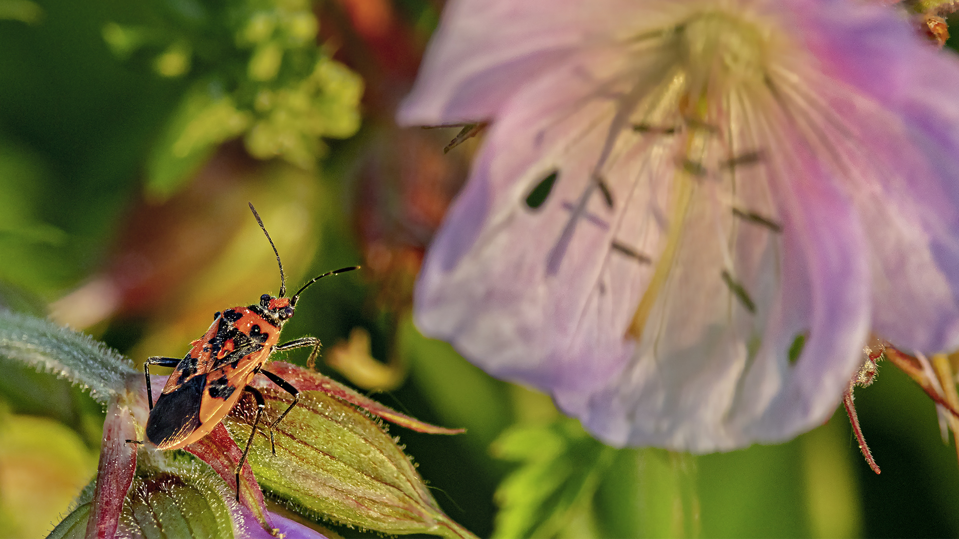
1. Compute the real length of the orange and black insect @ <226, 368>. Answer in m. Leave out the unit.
0.012
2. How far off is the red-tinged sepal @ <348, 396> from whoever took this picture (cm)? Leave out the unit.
6.0
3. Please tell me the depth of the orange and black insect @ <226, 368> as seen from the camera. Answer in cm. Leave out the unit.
5.7
